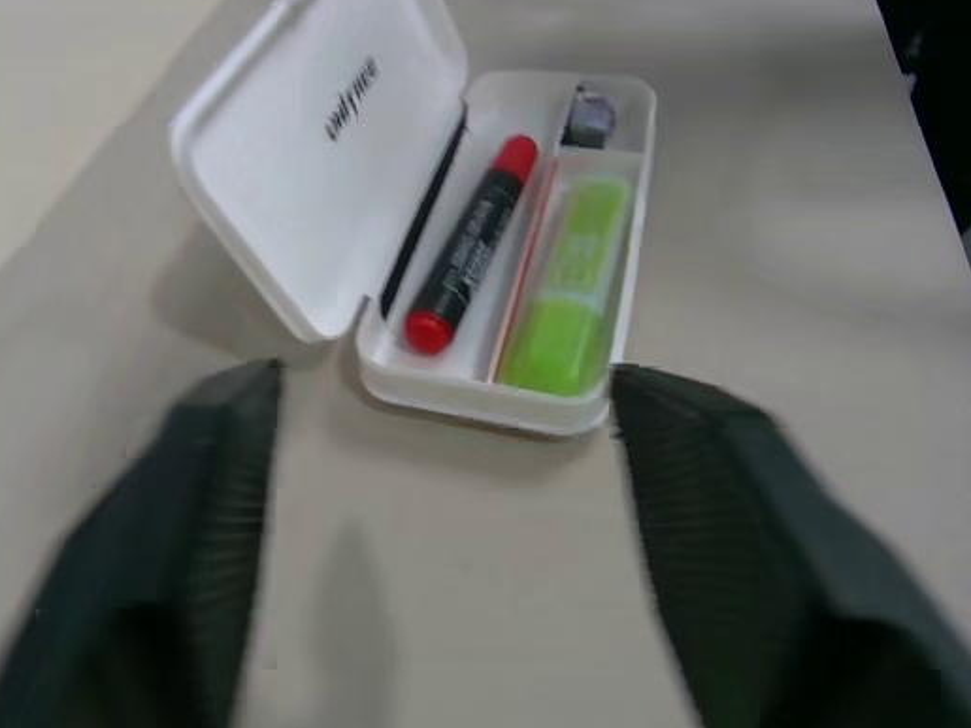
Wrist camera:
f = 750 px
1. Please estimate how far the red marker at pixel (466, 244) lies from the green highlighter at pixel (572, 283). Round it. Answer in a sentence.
The green highlighter at pixel (572, 283) lies at a distance from the red marker at pixel (466, 244) of about 4 cm.
